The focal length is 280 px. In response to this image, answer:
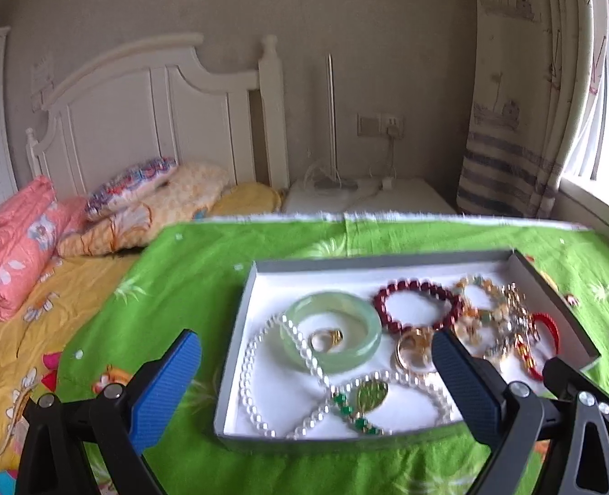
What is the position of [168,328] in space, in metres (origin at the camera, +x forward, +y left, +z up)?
(0.235, 0.130, -0.075)

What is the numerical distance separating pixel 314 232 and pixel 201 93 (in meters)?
0.84

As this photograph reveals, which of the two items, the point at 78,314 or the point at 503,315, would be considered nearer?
the point at 503,315

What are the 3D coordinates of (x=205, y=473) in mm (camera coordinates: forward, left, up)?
(124, 64, -140)

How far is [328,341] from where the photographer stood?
215 millimetres

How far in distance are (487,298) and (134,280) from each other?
0.40 meters

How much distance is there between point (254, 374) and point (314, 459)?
0.08 meters

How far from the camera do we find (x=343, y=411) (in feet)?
0.52

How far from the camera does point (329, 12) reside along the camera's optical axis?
28.44 inches

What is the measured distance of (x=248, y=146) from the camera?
3.206 ft

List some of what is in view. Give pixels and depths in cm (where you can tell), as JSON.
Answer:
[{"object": "white headboard", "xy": [154, 136], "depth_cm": 96.0}, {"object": "green pendant", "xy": [370, 395], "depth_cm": 16.4}, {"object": "nightstand", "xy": [363, 195], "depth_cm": 86.6}, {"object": "grey tray", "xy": [245, 318], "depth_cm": 21.5}, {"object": "jade bangle", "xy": [334, 337]}, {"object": "curtain", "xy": [522, 91], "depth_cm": 50.7}]

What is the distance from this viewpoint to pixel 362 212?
2.513ft

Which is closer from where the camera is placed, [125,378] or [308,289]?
[125,378]

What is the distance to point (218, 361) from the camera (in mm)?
204

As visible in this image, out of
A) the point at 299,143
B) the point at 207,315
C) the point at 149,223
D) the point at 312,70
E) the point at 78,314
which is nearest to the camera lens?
the point at 207,315

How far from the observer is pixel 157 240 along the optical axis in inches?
14.97

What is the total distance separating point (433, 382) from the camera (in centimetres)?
17.0

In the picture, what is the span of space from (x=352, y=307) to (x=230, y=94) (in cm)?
93.4
